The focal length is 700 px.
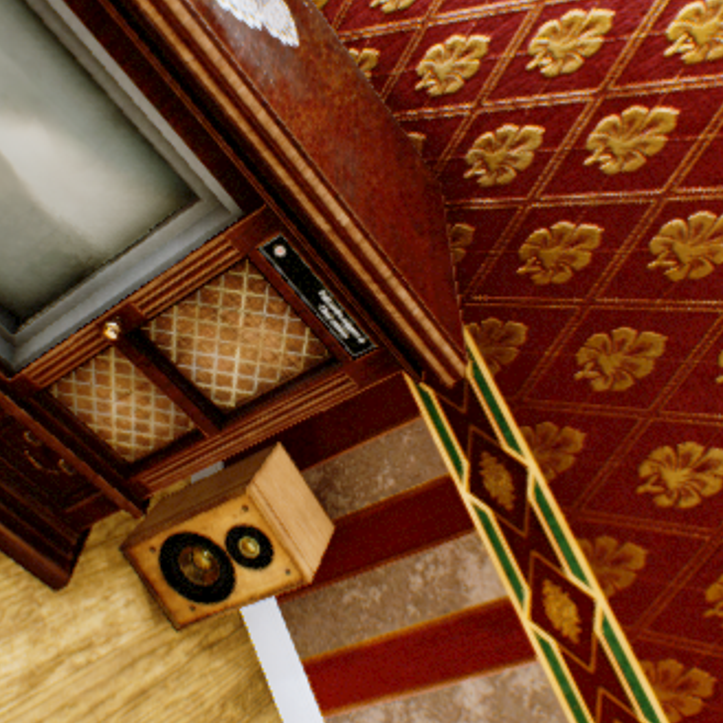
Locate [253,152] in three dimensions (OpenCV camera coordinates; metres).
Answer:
(-0.20, -0.39, 1.26)

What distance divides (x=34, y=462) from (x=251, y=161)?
1.13m

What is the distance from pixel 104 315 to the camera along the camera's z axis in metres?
1.55

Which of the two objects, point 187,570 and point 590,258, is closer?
point 590,258

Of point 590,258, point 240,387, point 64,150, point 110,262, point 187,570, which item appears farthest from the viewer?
point 187,570

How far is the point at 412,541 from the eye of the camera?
96.6 inches

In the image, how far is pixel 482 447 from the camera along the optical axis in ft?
7.70

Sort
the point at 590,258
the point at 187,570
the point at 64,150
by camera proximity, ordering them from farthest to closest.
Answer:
the point at 187,570, the point at 590,258, the point at 64,150

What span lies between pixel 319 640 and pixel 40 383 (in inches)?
57.7

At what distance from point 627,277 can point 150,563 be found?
1.75m

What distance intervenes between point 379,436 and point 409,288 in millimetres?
1120

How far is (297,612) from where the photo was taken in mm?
2635

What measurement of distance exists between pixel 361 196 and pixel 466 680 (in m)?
1.69

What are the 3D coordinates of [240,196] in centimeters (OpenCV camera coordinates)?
(-25, -34, 139)

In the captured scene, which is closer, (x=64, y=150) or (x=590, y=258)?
(x=64, y=150)

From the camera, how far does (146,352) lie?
1617mm

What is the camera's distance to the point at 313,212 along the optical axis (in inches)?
51.7

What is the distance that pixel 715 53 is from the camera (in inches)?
80.3

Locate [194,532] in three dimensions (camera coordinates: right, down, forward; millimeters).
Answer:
(-548, 543, 2251)

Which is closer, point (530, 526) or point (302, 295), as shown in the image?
point (302, 295)

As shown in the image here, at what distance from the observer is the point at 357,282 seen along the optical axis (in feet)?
4.73

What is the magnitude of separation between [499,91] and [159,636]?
2.09m

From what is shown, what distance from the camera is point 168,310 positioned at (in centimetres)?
158
